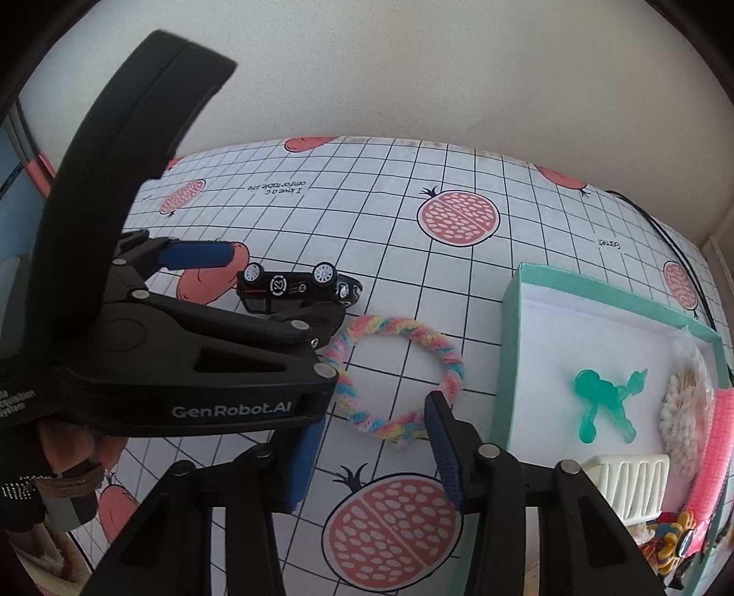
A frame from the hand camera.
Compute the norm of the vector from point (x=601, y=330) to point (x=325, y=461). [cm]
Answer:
roughly 18.4cm
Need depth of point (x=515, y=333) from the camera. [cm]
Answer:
roughly 12.4cm
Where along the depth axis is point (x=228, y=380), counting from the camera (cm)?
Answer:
roughly 6.4cm
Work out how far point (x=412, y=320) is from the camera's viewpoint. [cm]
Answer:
roughly 15.8cm
